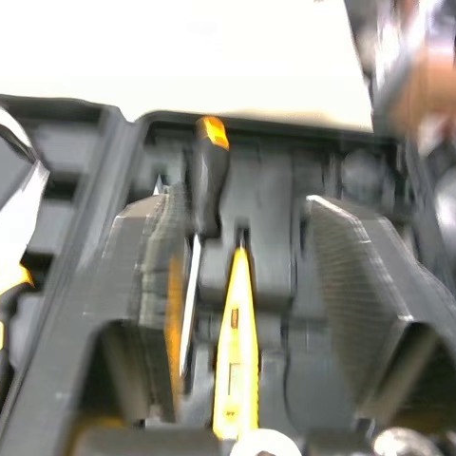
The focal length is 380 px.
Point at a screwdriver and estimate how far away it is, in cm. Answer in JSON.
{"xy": [236, 387], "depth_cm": 16.7}
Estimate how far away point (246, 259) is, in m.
0.20
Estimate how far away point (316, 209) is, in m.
0.10
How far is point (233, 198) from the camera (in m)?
0.23
